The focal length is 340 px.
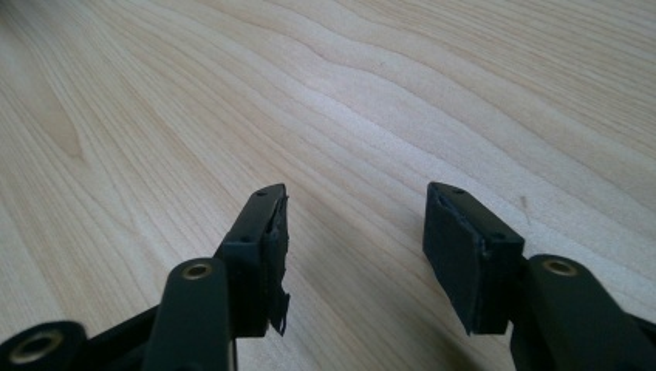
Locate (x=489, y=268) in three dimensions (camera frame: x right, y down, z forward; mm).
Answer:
(32, 16, 66)

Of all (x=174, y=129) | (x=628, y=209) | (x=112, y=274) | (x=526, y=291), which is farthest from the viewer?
(x=174, y=129)

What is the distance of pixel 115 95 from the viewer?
16.3 centimetres

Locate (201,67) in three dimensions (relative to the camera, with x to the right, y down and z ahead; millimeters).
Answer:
(-59, -56, 158)

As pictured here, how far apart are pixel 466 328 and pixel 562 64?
0.109 m

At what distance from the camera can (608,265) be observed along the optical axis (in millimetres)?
98

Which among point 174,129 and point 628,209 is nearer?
point 628,209

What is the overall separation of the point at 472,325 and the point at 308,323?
5.3cm

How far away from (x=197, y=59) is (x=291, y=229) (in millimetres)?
100

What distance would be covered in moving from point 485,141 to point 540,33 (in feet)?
0.178

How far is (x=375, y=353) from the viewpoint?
10.0 cm

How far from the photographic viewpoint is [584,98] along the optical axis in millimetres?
119

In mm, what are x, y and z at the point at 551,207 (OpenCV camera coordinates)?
(72, 7, 107)

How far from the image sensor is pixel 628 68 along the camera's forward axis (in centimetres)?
12.0

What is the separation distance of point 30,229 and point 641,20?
25.9 cm

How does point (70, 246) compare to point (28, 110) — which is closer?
point (70, 246)

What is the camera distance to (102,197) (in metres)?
0.141

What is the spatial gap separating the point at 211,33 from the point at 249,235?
0.135 meters

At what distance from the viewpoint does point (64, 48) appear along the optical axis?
18.4 centimetres

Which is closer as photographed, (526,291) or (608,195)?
(526,291)

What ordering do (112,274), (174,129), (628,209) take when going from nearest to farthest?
(628,209)
(112,274)
(174,129)

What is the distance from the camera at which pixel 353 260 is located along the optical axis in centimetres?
11.1

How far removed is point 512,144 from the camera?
117 millimetres
